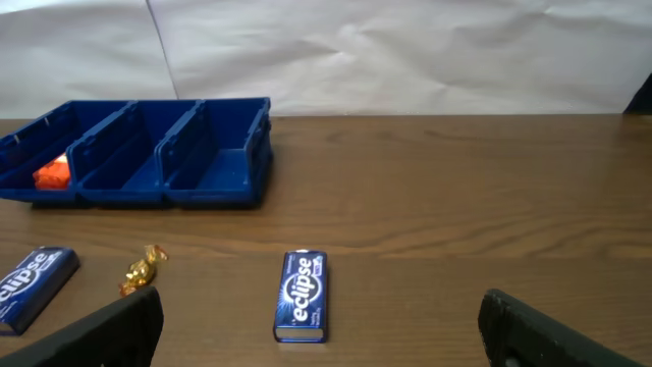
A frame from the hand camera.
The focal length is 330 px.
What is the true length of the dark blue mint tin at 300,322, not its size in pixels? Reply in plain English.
The overall length of the dark blue mint tin at 300,322 works out to 7.8 cm.

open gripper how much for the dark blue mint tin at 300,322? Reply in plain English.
In reality, the dark blue mint tin at 300,322 is 3.8 cm wide.

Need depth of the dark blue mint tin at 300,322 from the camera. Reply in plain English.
Measured from the camera, the dark blue mint tin at 300,322 is 24.9 cm away.

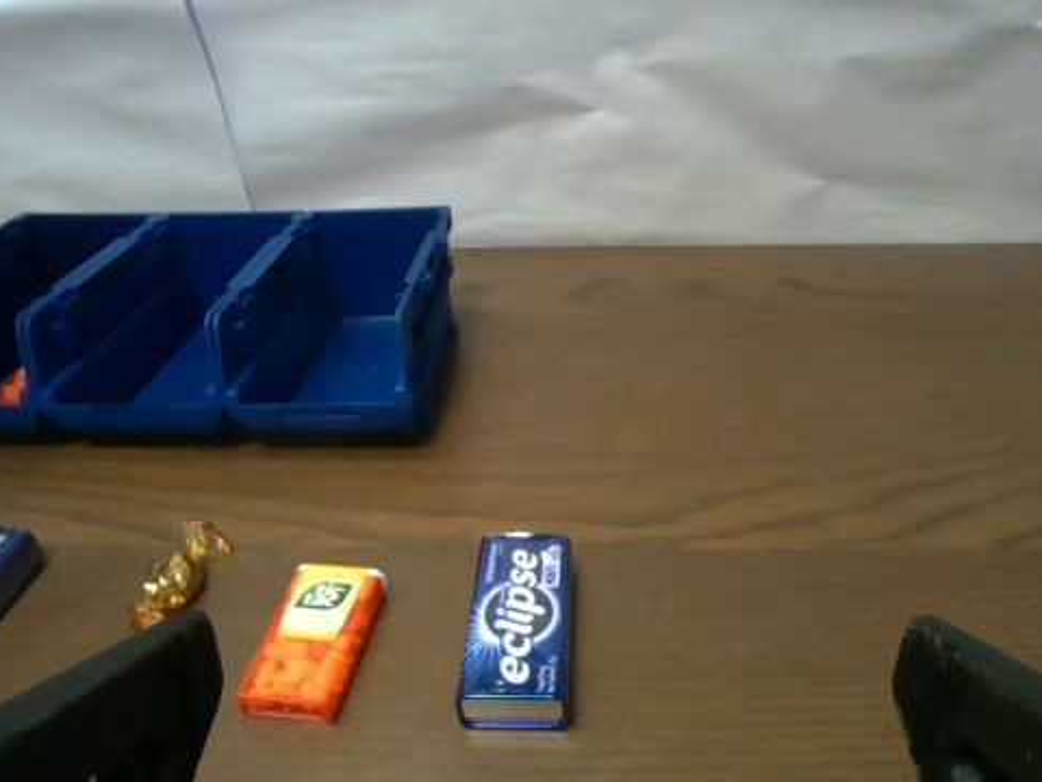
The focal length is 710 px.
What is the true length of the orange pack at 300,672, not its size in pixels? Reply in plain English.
The overall length of the orange pack at 300,672 works out to 6.2 cm.

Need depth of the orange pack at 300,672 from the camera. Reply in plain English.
Measured from the camera, the orange pack at 300,672 is 26.4 cm away.

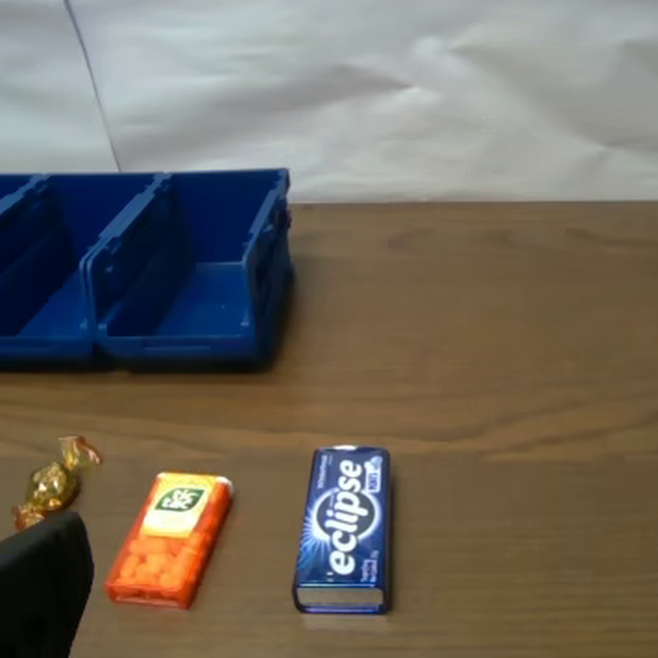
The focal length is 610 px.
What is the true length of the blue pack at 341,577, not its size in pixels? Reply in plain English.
The overall length of the blue pack at 341,577 works out to 7.7 cm.

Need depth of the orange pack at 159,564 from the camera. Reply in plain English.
Measured from the camera, the orange pack at 159,564 is 26.4 cm away.

